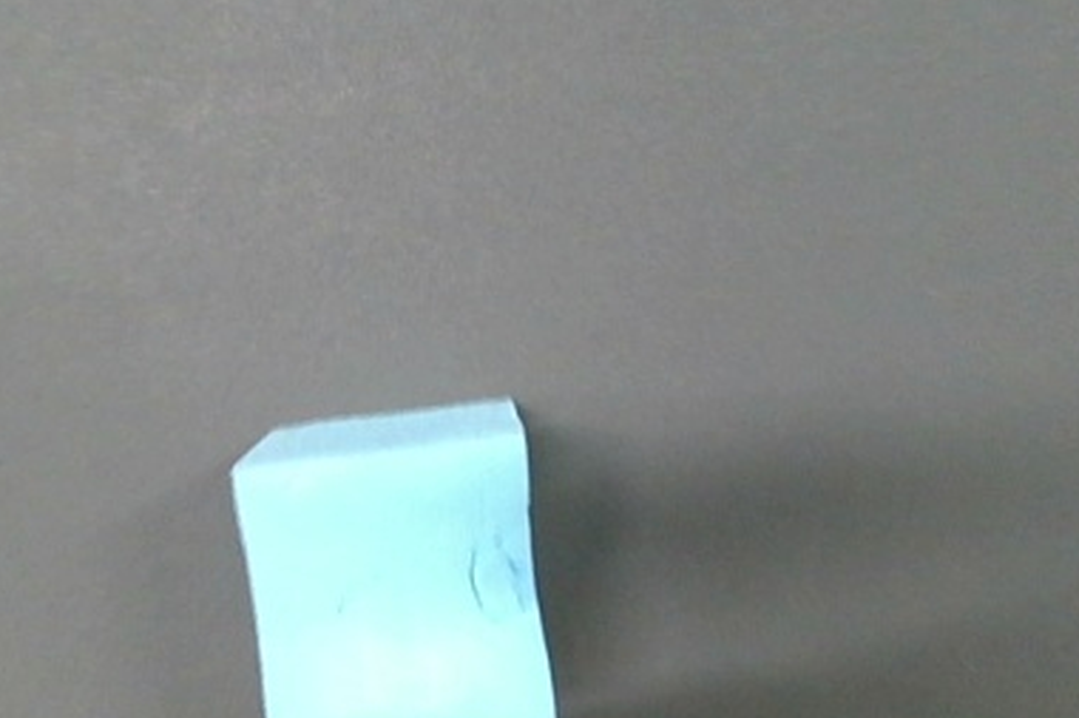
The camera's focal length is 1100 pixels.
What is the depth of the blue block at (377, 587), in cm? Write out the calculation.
Actual size ≈ 5.2 cm
Edge pixels: (254, 602), (536, 568)
Apparent size = √((536 - 254)² + (602 - 568)²) = 284 px
Depth = focal length × actual size / apparent size = 1100 × 5.2 / 284 = 20.1 cm
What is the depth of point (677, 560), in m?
0.271
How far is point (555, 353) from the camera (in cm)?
26.4
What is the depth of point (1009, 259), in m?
0.257
